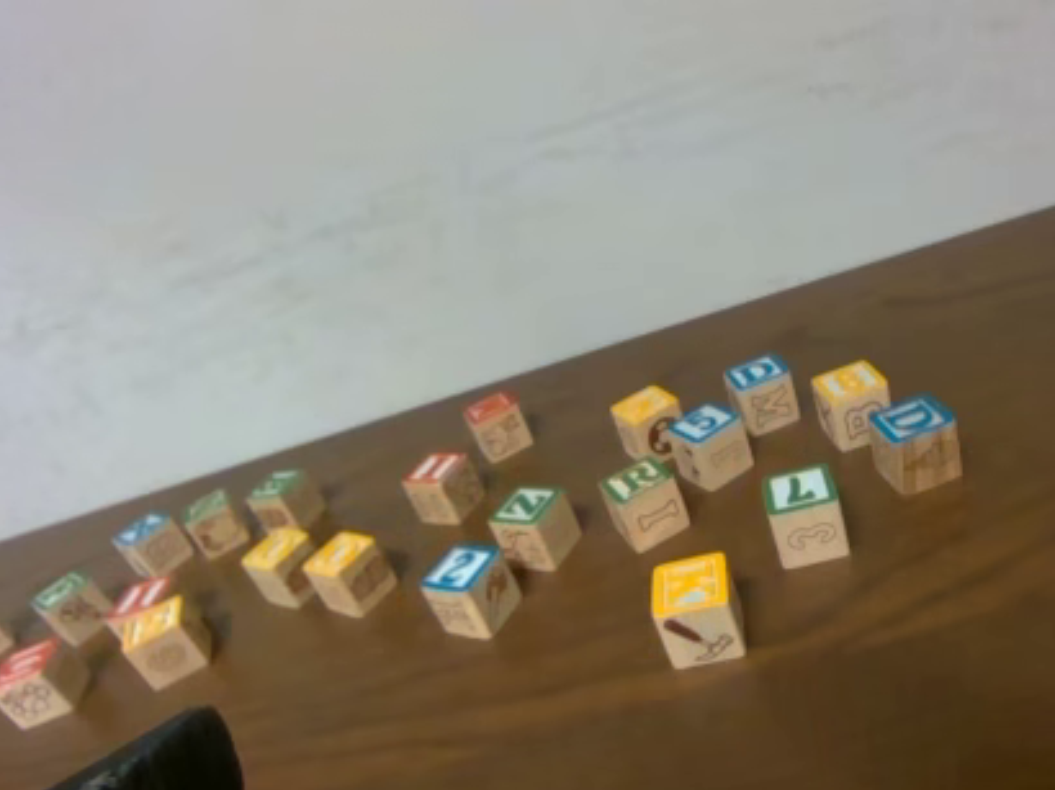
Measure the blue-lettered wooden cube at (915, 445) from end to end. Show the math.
Actual size ≈ 4.2 cm
Edge pixels: (908, 399), (923, 490)
Size in the image = √((923 − 908)² + (490 − 399)²) = 92 px
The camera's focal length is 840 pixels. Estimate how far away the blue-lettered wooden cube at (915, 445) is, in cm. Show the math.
Depth = focal length × actual size ÷ size in the image = 840 × 4.2 ÷ 92 = 38.3 cm
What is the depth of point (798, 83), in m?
0.548
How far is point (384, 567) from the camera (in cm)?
44.0
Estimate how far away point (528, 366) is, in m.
0.632
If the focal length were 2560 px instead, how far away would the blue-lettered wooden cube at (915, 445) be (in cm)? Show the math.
Depth = focal length × actual size ÷ size in the image = 2560 × 4.2 ÷ 92 = 116.9 cm
